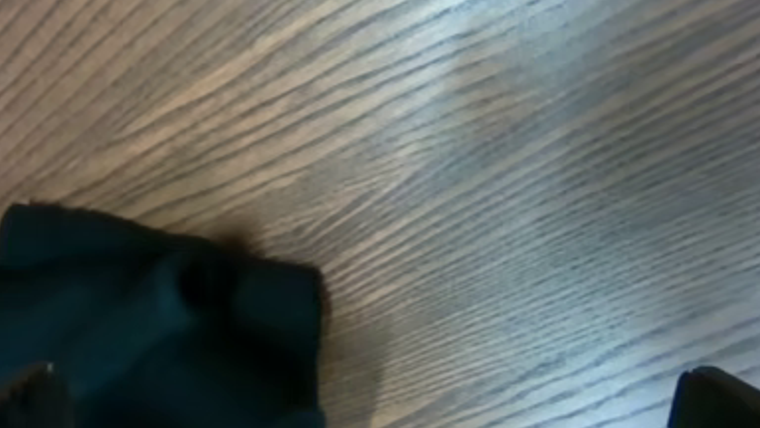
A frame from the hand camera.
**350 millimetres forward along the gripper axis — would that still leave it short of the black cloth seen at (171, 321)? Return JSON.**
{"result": false}

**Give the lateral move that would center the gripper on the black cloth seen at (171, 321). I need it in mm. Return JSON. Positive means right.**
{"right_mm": -85}

